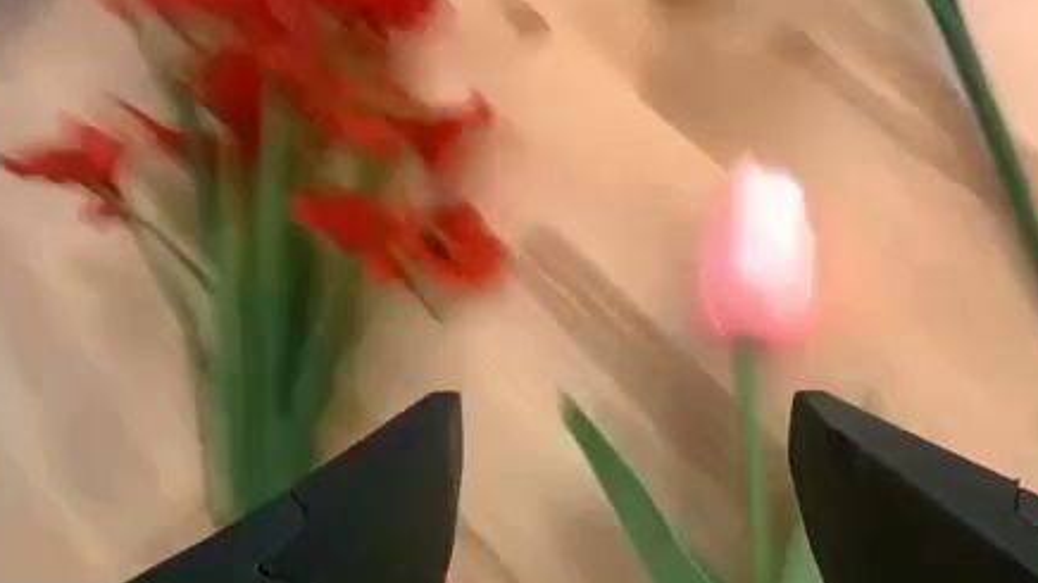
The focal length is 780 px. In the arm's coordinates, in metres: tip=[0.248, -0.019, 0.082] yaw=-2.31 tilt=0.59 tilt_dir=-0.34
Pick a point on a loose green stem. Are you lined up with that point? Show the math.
Loose green stem: at (982, 93)
Going straight down, the gripper lands at: (708, 436)
Offset right in the picture: about 0.074 m
Offset up in the picture: about 0.088 m
Picture right, in the arm's axes = (cos(yaw), sin(yaw)) = (cos(-2.31), sin(-2.31)) = (-0.674, -0.739)
Picture up, in the arm's axes = (-sin(yaw), cos(yaw)) = (0.739, -0.674)
Move = offset right * picture right + offset up * picture up = 0.074 * (-0.674, -0.739) + 0.088 * (0.739, -0.674) = (0.015, -0.114) m
Goal = tip + move = (0.248, -0.019) + (0.015, -0.114) = (0.263, -0.133) m
Length of the move = sqrt(0.015^2 + (-0.114)^2) = 0.115 m
Lined up (within 0.02 m)? 0.115 >= 0.02, so no
